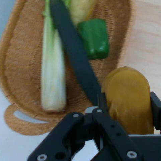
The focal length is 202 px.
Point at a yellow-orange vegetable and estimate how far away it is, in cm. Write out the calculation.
Location: (128, 101)
Edges: (107, 103), (149, 99)
Span in the image = sqrt((149 - 107)^2 + (103 - 99)^2) = 42 px
Real span: about 3.6 cm
Distance from the camera = focal length * real span / span in the image = 202 * 3.6 / 42 = 17.3 cm
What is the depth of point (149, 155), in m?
0.103
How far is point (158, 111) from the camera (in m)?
0.155
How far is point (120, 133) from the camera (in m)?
0.111
